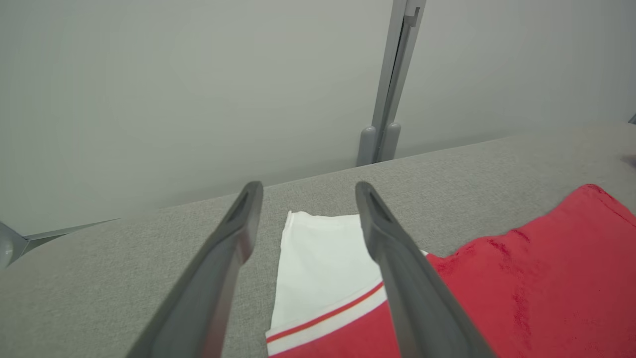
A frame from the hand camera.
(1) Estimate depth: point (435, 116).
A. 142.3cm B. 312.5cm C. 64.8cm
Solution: C.
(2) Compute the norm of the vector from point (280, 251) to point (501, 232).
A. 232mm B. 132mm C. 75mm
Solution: A.
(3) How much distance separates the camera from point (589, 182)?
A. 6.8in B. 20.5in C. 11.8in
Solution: C.
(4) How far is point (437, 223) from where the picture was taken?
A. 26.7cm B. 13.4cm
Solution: A.
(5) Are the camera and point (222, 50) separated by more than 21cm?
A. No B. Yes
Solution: B.
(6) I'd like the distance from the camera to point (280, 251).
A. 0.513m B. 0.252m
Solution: B.
